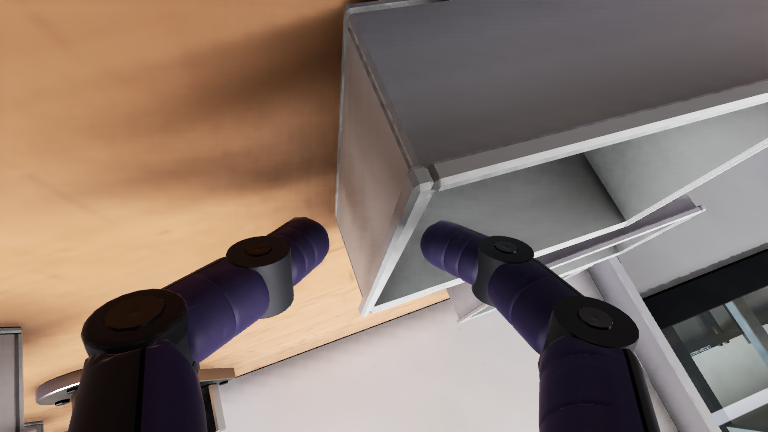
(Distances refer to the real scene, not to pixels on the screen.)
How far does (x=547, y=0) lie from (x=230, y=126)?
0.091 metres

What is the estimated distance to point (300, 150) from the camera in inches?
5.33

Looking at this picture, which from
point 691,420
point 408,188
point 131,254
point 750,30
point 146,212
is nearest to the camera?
point 408,188

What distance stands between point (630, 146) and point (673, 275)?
752 mm

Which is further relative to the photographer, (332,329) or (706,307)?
(706,307)

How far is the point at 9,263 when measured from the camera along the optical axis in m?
0.135

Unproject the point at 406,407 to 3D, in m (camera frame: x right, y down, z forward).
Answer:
(0.035, 0.297, 0.611)

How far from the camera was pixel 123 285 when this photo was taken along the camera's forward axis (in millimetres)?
182

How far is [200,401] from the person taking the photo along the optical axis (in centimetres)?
7.2

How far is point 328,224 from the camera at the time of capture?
202 mm

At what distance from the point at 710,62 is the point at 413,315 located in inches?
23.74

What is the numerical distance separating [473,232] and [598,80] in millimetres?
56

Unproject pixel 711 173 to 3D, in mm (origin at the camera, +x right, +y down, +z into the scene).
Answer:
(137, -18, 165)

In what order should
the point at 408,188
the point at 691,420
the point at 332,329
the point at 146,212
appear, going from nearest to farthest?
the point at 408,188, the point at 146,212, the point at 332,329, the point at 691,420

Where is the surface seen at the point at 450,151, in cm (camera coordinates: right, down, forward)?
(1.3, -1.2, 7.6)

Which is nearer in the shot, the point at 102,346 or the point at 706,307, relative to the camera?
the point at 102,346

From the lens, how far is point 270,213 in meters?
0.169

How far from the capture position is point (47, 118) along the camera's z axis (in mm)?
90

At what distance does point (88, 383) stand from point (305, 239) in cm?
6.3

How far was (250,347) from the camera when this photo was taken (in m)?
0.439

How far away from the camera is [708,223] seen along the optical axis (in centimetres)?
82.3

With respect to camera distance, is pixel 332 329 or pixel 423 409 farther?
pixel 423 409

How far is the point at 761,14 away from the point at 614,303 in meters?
0.647
